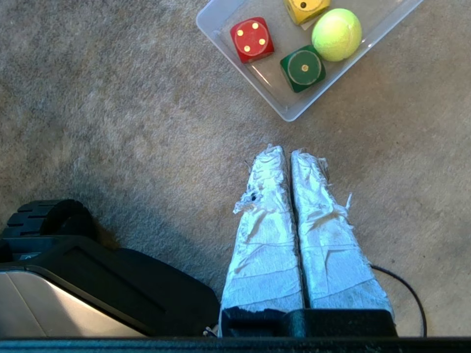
<question>After a left-right flip of the image, is the green die at pixel (303, 68) to the left or right of the black wheel?</question>
<answer>left</answer>
<question>A vertical partition drawn in the image halfway between the tennis ball and the black wheel splits the picture in two. Which part holds the black wheel: left or right?</question>
<answer>left</answer>
<question>Which direction, left or right, should a viewer glance to move from the tennis ball over to the red die at pixel (251, 38) in this picture?</question>
<answer>left</answer>
<question>In a coordinate system for this image where y increases upward, would the black wheel get a higher y value than the tennis ball?</question>
<answer>no</answer>
